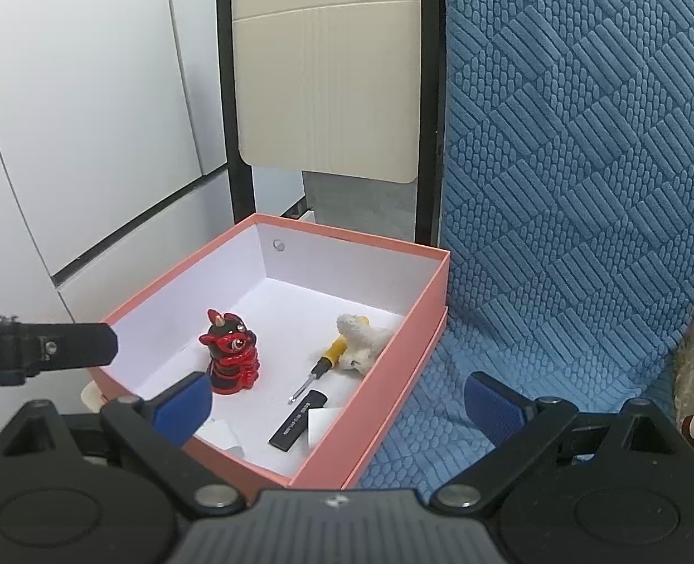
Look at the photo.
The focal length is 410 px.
**Question:** Depth to the spot at (238, 359), please. In centimetres, please. Return JSON.
**Answer:** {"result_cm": 45.6}

**Question:** Looking at this photo, what's the depth of the spot at (39, 291)? In centimetres, please. Return JSON.
**Answer:** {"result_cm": 48.1}

**Question:** How far does the spot at (35, 33) lie from the point of view of this shot? In centimetres, please. Return JSON.
**Answer:** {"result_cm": 36.1}

**Question:** So how far away from us is the spot at (436, 453) in this picture? In centimetres, please. Return JSON.
**Answer:** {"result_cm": 39.0}

**Question:** Give me the depth of the spot at (90, 198). In centimetres, please. Return JSON.
**Answer:** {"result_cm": 53.6}

**Question:** In the actual world, the spot at (653, 129) is how far from the spot at (552, 126)? In centimetres, please. Return JSON.
**Answer:** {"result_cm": 11.9}

**Question:** Can you tell how far the spot at (552, 126) is from the camera? In centimetres, please. Return JSON.
**Answer:** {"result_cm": 38.1}

